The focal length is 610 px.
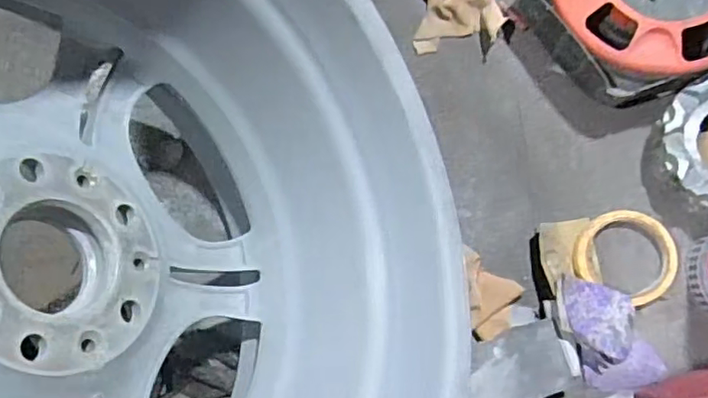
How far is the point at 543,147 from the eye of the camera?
2.040ft

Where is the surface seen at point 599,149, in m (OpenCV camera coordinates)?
(0.246, -0.050, 0.620)

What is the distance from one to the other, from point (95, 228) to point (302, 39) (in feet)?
0.676

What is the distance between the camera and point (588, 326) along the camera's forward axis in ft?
1.892

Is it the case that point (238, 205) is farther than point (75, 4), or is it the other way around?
point (238, 205)

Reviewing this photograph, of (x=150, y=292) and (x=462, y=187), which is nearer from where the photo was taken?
(x=150, y=292)

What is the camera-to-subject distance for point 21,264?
62.5cm

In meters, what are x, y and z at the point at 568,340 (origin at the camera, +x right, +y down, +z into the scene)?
(0.200, 0.132, 0.568)

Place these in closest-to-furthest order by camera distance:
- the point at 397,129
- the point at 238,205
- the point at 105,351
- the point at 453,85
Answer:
the point at 105,351 < the point at 397,129 < the point at 238,205 < the point at 453,85

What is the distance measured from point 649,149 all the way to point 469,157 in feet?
0.584

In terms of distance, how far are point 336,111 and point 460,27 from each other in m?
0.215

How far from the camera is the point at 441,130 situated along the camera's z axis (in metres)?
0.622

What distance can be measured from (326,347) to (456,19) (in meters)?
0.363

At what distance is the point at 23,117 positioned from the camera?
0.420m

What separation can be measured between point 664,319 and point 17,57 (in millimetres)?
719

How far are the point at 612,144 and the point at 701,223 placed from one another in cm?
11.1

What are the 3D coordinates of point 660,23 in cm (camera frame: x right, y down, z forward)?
(26.8, -15.3, 54.2)

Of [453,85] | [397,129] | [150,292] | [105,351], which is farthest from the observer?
[453,85]

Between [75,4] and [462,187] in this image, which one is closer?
[75,4]

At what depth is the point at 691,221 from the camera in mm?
590

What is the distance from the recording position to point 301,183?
52.1 cm

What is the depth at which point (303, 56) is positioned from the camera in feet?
1.579

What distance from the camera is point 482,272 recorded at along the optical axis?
60.1cm
